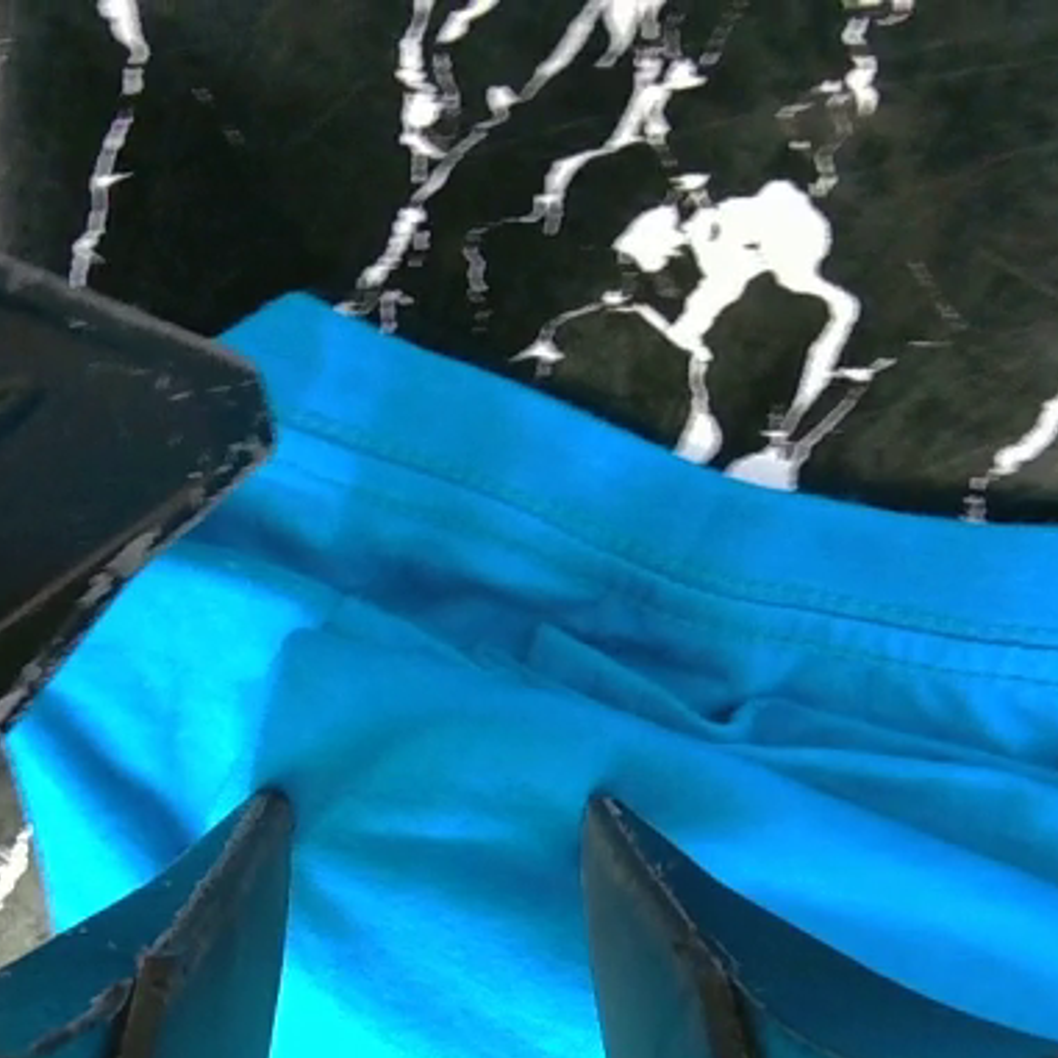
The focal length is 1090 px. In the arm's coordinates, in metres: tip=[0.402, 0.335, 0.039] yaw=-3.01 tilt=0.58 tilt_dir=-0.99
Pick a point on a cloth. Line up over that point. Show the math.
Cloth: at (1009, 762)
Going straight down, the gripper lands at: (460, 775)
Gap right in the picture ~ 0.076 m
Gap up in the picture ~ 0.008 m
Picture right, in the arm's axes = (cos(yaw), sin(yaw)) = (cos(-3.01), sin(-3.01)) = (-0.991, -0.131)
Picture up, in the arm's axes = (-sin(yaw), cos(yaw)) = (0.131, -0.991)
Move = gap right * picture right + gap up * picture up = 0.076 * (-0.991, -0.131) + 0.008 * (0.131, -0.991) = (-0.074, -0.018) m
Target = tip + move = (0.402, 0.335) + (-0.074, -0.018) = (0.328, 0.317) m
Distance to move = sqrt((-0.074)**2 + (-0.018)**2) = 0.076 m
Lined up before moving (within 0.02 m)? 0.076 >= 0.02, so no
